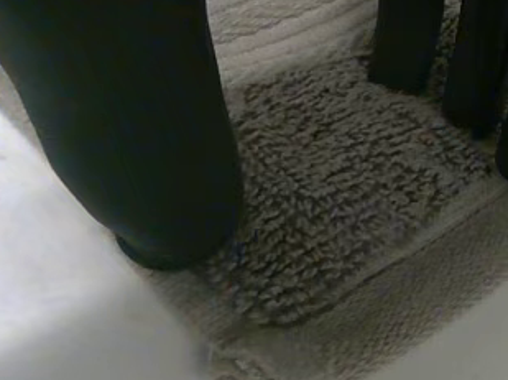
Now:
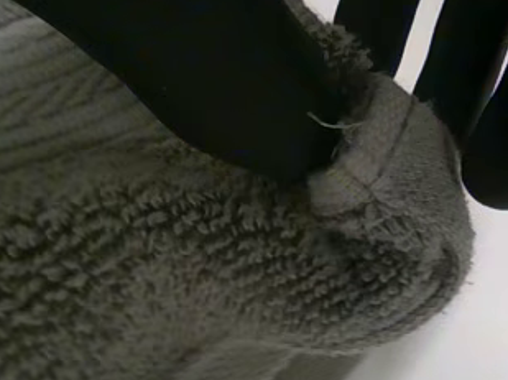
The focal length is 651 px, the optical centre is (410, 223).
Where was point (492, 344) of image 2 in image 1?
out of view
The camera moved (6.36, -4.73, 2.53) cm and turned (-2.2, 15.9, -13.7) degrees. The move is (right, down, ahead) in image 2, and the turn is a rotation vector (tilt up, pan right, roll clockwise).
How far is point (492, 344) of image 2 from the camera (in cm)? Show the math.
In image 1: out of view, so can't triangulate
Depth ≈ 23.6 cm
